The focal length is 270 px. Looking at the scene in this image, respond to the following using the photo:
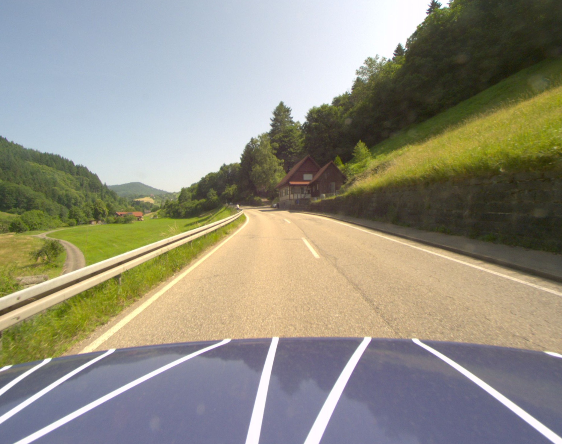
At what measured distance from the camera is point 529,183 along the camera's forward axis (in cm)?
719

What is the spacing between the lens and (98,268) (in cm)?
3897

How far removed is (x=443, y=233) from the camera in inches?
402

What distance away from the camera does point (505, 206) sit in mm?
7916

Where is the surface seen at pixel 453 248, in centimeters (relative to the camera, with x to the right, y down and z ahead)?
(507, 76, 820)

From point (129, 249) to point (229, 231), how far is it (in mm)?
52083

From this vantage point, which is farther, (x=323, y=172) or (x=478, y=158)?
(x=323, y=172)

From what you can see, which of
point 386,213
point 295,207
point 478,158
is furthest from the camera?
point 295,207

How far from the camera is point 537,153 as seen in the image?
707 centimetres

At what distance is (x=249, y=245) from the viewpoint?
10.7 metres

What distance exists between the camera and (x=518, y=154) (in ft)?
24.9

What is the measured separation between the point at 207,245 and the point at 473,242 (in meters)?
8.81

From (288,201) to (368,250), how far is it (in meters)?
36.4

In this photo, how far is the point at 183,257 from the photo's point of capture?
7241 millimetres

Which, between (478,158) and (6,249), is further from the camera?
(6,249)

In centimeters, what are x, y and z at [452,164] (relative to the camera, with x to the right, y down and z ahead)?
(661, -223, 1045)

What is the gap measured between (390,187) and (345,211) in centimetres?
838

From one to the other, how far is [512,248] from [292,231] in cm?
895

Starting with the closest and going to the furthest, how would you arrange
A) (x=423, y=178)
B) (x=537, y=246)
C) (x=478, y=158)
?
(x=537, y=246) → (x=478, y=158) → (x=423, y=178)

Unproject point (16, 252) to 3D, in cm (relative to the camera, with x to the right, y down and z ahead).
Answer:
(-6113, 697, 6255)

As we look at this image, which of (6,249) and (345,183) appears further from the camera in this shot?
(6,249)

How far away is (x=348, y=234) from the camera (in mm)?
12718

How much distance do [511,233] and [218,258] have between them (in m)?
8.16
